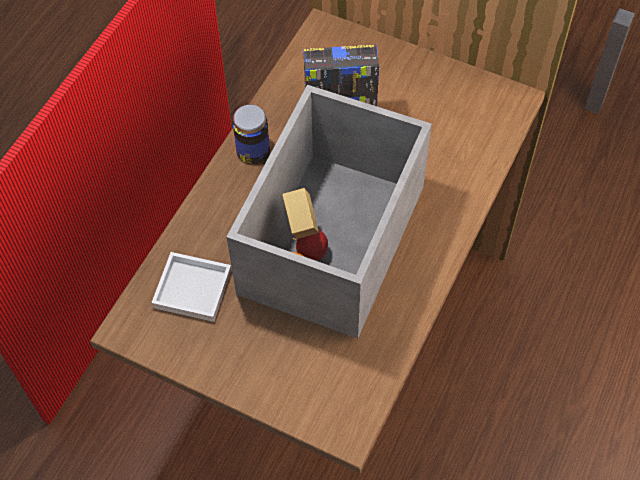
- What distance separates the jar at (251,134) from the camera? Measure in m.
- 2.17 m.
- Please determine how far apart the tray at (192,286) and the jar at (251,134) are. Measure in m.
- 0.34 m.
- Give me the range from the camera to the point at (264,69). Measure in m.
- 3.37 m.
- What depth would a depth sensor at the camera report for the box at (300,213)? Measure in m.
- 2.03 m.
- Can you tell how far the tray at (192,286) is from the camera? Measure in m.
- 2.10 m.
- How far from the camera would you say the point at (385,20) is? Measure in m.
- 2.41 m.
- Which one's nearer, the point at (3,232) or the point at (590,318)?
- The point at (3,232).
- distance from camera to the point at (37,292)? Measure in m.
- 2.41 m.
